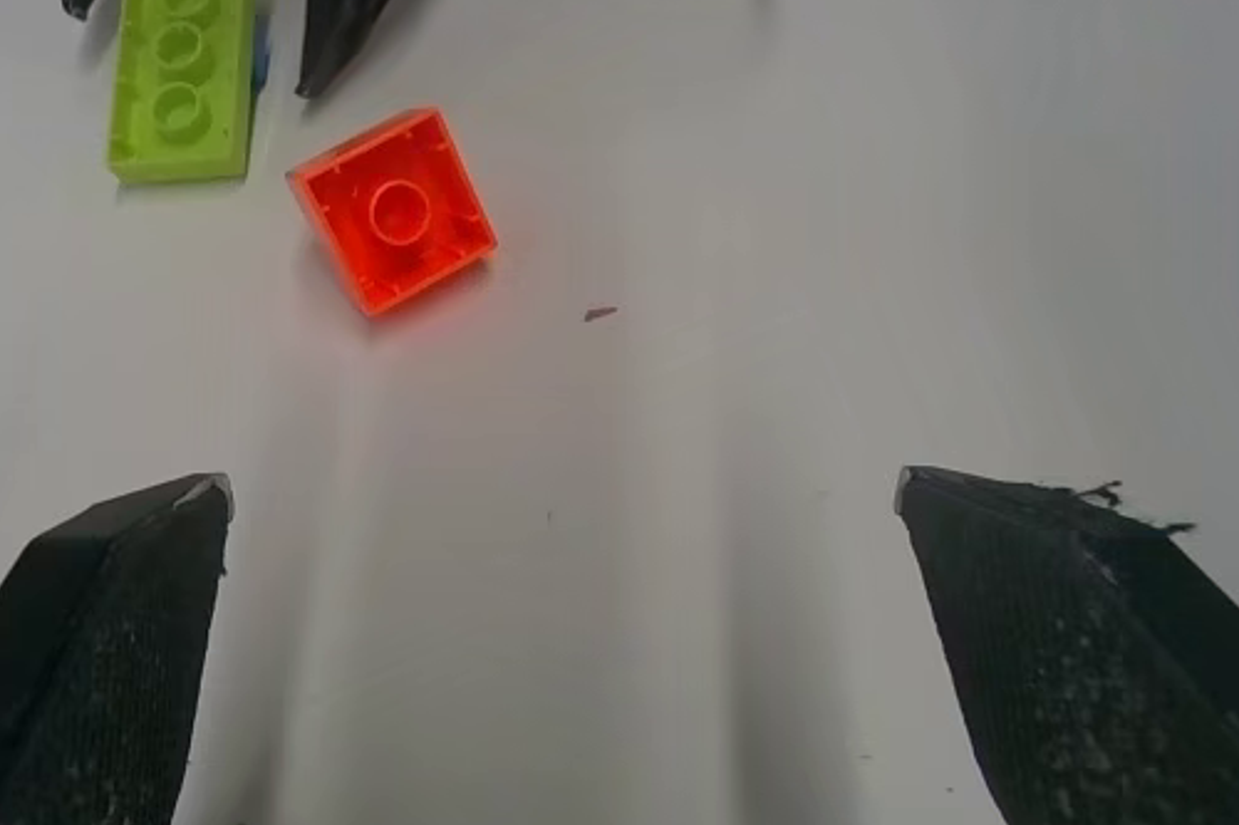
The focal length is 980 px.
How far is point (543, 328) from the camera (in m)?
0.202
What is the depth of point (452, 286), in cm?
21.1
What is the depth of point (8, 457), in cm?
20.5
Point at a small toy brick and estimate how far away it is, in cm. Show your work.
Position in the image: (392, 201)
Endpoints: (359, 138), (434, 283)
Span in pixels = √((434 - 359)² + (283 - 138)²) = 163 px
Actual span ≈ 3.2 cm
Depth = focal length · actual span / span in pixels = 980 · 3.2 / 163 = 19.2 cm
